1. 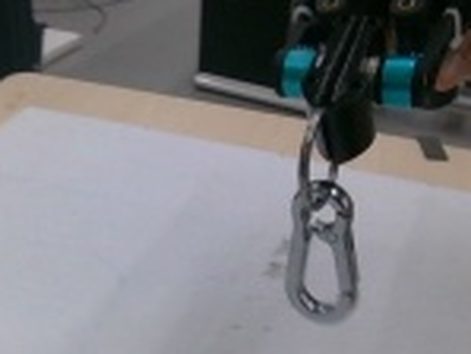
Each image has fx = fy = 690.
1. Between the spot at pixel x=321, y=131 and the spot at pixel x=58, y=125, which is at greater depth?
spot at pixel x=58, y=125
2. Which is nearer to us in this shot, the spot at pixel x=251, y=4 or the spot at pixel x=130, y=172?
spot at pixel x=130, y=172
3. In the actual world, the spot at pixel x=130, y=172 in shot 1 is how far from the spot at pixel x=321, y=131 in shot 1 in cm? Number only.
37.3
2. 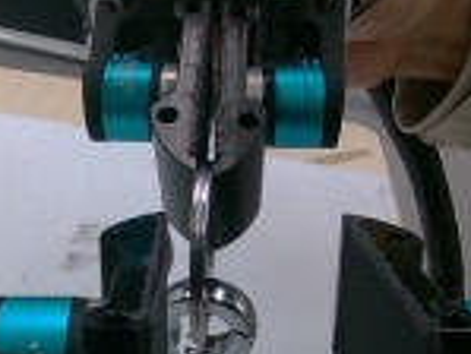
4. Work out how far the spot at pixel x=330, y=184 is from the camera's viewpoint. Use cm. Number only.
53.1
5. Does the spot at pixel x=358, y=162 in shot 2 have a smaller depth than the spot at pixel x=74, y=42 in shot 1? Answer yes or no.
Yes.
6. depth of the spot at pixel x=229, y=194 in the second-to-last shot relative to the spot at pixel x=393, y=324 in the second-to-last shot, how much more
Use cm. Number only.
11.8
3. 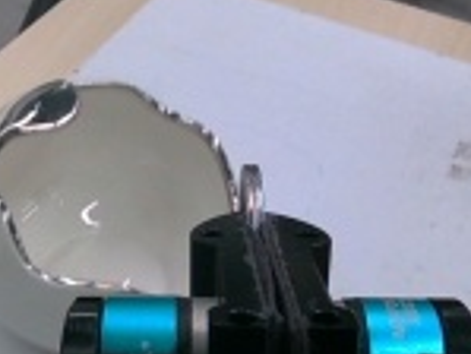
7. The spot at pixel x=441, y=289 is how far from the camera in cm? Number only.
41.7
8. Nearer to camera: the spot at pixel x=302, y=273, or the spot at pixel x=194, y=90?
spot at pixel x=302, y=273
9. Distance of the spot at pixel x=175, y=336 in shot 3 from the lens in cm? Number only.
8.3
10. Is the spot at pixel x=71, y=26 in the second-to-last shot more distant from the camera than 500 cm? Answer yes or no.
No.
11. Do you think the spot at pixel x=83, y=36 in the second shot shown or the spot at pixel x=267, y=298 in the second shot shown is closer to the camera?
spot at pixel x=267, y=298 in the second shot shown
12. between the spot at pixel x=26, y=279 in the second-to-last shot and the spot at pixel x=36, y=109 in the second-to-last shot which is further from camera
spot at pixel x=36, y=109 in the second-to-last shot
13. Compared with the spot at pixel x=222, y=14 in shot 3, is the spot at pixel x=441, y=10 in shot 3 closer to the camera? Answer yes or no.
No.
